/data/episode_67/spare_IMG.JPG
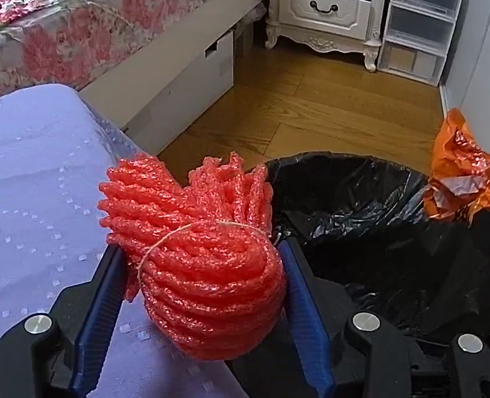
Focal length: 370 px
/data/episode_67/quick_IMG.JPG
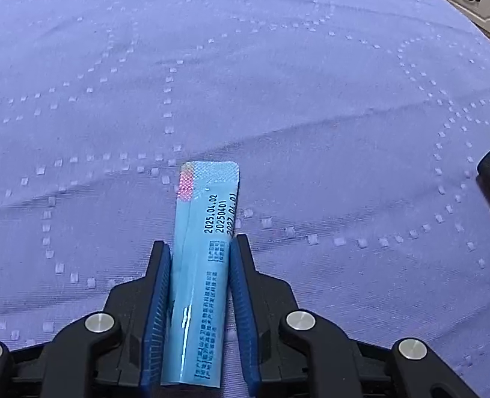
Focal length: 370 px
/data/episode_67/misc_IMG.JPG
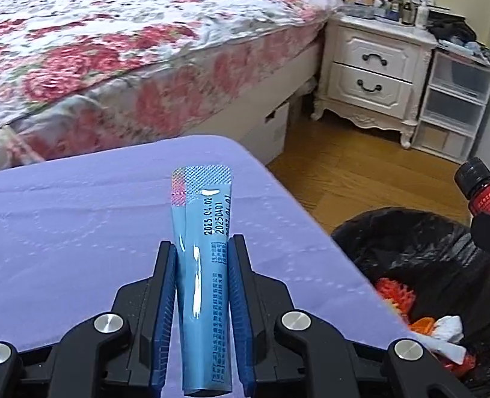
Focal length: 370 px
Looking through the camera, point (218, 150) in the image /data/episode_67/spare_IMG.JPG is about 45.7 inches away.
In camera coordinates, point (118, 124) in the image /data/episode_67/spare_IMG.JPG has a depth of 32.5 inches.
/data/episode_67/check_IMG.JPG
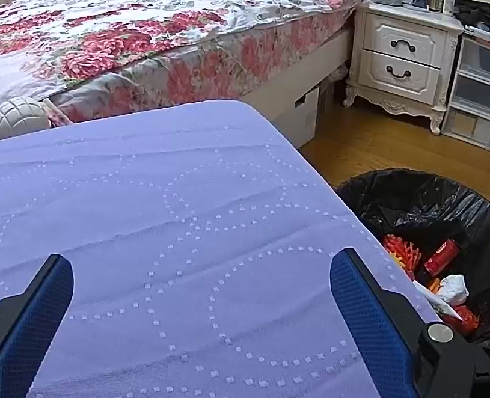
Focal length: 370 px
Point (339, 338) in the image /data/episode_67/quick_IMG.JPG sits 3.0 inches from the camera.
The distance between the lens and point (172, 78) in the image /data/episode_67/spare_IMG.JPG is 39.2 inches.
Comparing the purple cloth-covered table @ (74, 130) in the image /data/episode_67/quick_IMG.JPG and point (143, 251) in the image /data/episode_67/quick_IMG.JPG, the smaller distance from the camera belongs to point (143, 251) in the image /data/episode_67/quick_IMG.JPG.
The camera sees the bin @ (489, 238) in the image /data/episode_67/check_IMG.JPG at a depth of 15.6 inches.
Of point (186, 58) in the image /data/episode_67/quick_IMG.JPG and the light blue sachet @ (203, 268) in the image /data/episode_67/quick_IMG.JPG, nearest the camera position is the light blue sachet @ (203, 268) in the image /data/episode_67/quick_IMG.JPG.
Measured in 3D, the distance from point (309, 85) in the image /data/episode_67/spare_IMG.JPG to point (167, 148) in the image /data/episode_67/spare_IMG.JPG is 25.9 inches.
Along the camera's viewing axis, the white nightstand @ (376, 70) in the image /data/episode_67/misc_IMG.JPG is 61.7 inches out.
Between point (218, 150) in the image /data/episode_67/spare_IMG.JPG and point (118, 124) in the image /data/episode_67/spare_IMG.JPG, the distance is 15.7 inches.
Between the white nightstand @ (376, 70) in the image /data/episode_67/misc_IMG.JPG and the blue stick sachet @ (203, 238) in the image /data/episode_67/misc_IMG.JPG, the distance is 66.3 inches.
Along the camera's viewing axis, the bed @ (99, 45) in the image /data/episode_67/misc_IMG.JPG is 25.3 inches out.
